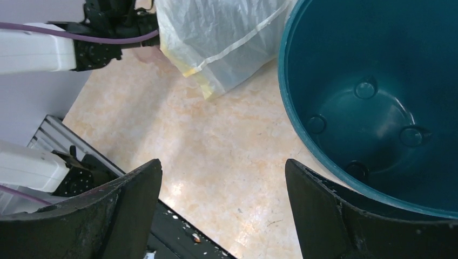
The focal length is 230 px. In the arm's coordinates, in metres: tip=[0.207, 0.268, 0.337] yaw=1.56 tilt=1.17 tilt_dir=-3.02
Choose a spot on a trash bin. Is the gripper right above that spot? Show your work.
Trash bin: at (368, 59)
Going straight down, the gripper lands at: (275, 187)
Error right in the image ≈ 0.168 m
Error up in the image ≈ 0.197 m
Image right, in the arm's axes = (cos(yaw), sin(yaw)) = (cos(1.56), sin(1.56)) = (0.011, 1.000)
Image up, in the arm's axes = (-sin(yaw), cos(yaw)) = (-1.000, 0.011)
Move = error right × image right + error up × image up = 0.168 × (0.011, 1.000) + 0.197 × (-1.000, 0.011) = (-0.195, 0.170) m
Goal = tip + move = (0.207, 0.268) + (-0.195, 0.170) = (0.012, 0.438) m
Distance to move = √((-0.195)² + 0.170²) = 0.259 m
Lined up (within 0.02 m)? 0.259 ≥ 0.02, so no
